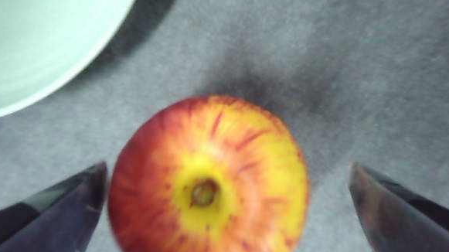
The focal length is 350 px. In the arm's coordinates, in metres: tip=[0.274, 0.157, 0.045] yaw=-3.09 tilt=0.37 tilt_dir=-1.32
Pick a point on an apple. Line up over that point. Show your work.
Apple: at (209, 189)
Going straight down, the gripper lands at: (230, 171)
Error right in the image: about -0.005 m
Error up in the image: about -0.002 m
Image right, in the arm's axes = (cos(yaw), sin(yaw)) = (cos(-3.09), sin(-3.09)) = (-0.999, -0.052)
Image up, in the arm's axes = (-sin(yaw), cos(yaw)) = (0.052, -0.999)
Move = error right * image right + error up * image up = -0.005 * (-0.999, -0.052) + (-0.002) * (0.052, -0.999) = (0.005, 0.002) m
Target = tip + move = (0.274, 0.157) + (0.005, 0.002) = (0.279, 0.159) m
Length of the move = sqrt(0.005^2 + 0.002^2) = 0.005 m
Lined up before the move (within 0.02 m)? 0.005 < 0.02, so yes
